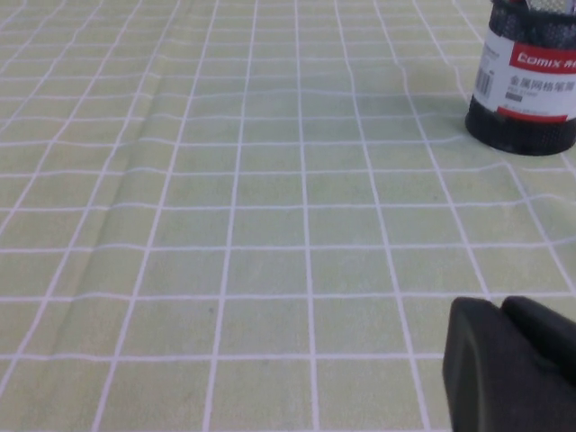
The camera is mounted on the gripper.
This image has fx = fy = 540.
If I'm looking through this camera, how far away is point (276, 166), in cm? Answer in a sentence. Measured from the camera, point (276, 166) is 39.8 cm away.
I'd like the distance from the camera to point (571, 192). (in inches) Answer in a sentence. The camera is separated from point (571, 192) by 14.5 in.
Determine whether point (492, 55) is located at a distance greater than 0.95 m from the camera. no
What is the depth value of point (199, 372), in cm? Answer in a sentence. Point (199, 372) sits 26.2 cm from the camera.
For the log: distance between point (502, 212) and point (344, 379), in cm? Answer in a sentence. Point (502, 212) and point (344, 379) sit about 16.8 cm from each other.
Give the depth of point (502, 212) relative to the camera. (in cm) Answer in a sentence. The distance between the lens and point (502, 212) is 35.3 cm.
